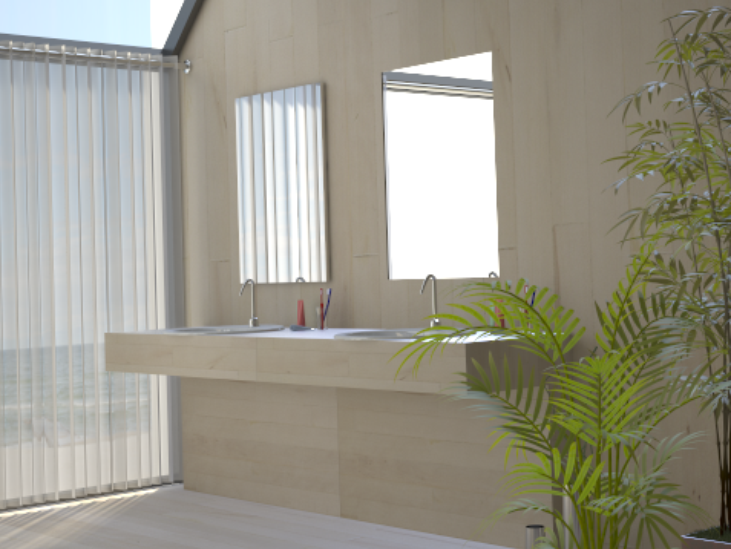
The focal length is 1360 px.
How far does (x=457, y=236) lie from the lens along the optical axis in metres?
5.33

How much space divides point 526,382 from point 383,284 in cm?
112

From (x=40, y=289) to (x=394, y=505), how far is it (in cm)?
200

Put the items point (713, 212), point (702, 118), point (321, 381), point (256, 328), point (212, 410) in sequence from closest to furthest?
1. point (713, 212)
2. point (702, 118)
3. point (321, 381)
4. point (256, 328)
5. point (212, 410)

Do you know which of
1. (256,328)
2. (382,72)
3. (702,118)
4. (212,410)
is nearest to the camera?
(702,118)

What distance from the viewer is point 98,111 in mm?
6470

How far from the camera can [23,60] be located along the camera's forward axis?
6226 millimetres

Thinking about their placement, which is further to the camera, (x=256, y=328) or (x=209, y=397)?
(x=209, y=397)

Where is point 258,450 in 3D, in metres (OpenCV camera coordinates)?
(-0.47, 0.78, 6.17)

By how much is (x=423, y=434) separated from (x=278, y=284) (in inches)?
50.0

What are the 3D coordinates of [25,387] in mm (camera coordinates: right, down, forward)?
(-1511, 499, 6241)

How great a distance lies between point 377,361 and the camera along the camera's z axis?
4.89 meters

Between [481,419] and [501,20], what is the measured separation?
1.50 meters

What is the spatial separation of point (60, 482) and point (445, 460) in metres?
2.05

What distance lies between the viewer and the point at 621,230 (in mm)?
4675

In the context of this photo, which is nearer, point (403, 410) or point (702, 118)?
point (702, 118)

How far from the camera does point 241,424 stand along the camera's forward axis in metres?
6.26

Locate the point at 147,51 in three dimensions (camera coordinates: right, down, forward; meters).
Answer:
(-1.07, -1.11, 6.79)

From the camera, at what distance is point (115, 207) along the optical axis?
257 inches

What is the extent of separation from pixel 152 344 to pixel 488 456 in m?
1.77

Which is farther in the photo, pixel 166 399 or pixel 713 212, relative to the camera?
pixel 166 399

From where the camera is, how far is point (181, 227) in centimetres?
672

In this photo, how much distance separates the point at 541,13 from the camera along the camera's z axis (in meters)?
4.93
